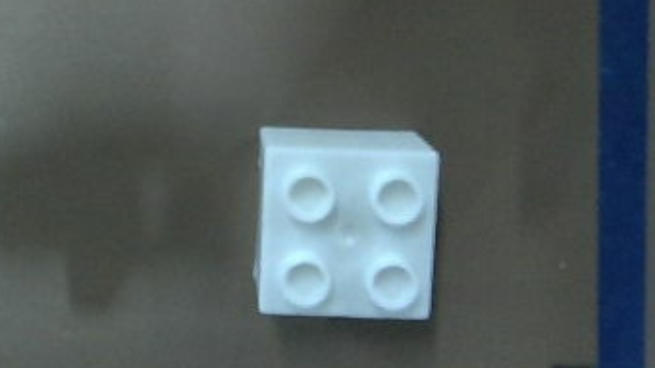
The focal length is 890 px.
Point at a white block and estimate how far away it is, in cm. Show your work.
Position in the image: (347, 205)
Edges: (344, 315), (350, 132)
Span in pixels = √((350 - 344)² + (315 - 132)²) = 183 px
Real span ≈ 3.5 cm
Depth = focal length · real span / span in pixels = 890 · 3.5 / 183 = 17.0 cm
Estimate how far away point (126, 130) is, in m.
0.184
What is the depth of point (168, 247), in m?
0.187
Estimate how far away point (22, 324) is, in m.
0.189
